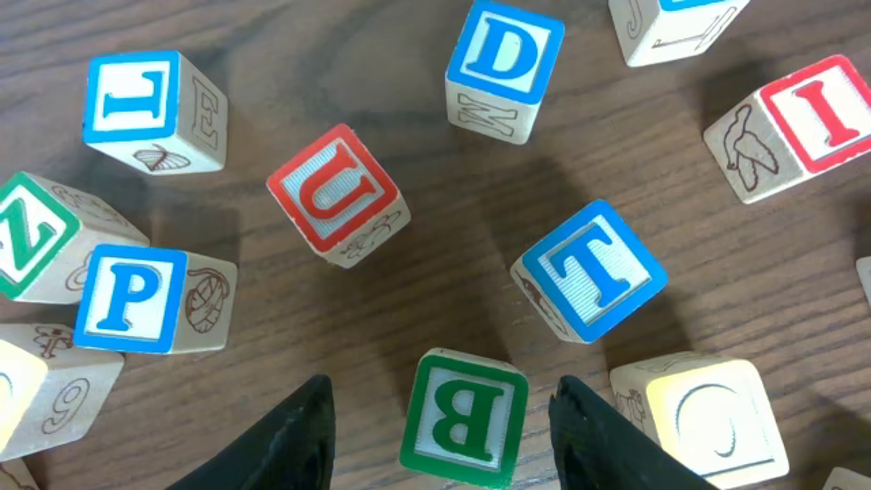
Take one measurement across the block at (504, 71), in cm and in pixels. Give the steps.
True span ≈ 2.9 cm
Edge pixels: (454, 56), (546, 85)
Span in the image = sqrt((546 - 454)^2 + (85 - 56)^2) = 96 px
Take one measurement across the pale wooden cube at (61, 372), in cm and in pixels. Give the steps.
True span ≈ 3.7 cm
Edge pixels: (61, 325), (61, 444)
Span in the image = 444 - 325 = 119 px
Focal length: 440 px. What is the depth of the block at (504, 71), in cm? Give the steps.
Depth = focal length * true span / span in the image = 440 * 2.9 / 96 = 13.3 cm
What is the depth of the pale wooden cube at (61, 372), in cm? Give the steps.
Depth = focal length * true span / span in the image = 440 * 3.7 / 119 = 13.7 cm
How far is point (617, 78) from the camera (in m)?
0.157
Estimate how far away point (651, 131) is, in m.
0.153
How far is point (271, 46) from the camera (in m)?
0.166
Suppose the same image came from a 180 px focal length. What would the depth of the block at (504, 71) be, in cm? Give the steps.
Depth = focal length * true span / span in the image = 180 * 2.9 / 96 = 5.4 cm
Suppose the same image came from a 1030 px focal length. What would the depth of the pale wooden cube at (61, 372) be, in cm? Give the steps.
Depth = focal length * true span / span in the image = 1030 * 3.7 / 119 = 32.0 cm
